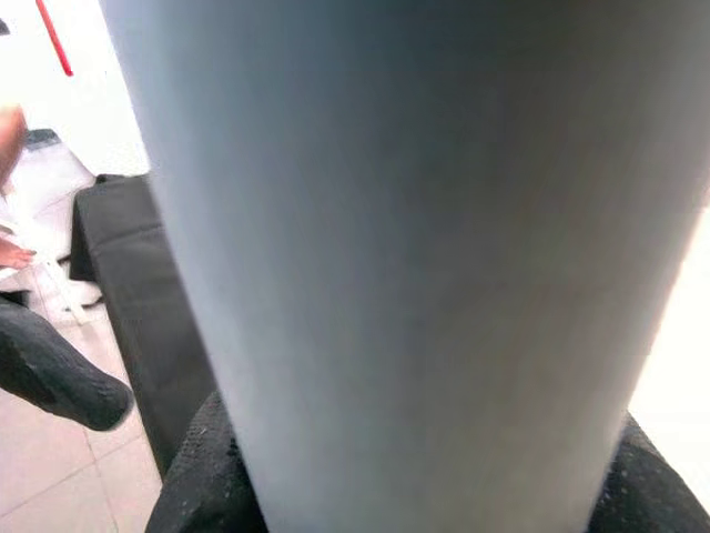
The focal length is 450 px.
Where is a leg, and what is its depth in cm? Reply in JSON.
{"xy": [388, 254], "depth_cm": 4.9}
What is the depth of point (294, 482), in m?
0.065
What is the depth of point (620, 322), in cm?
5.3
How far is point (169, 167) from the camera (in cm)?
5.5
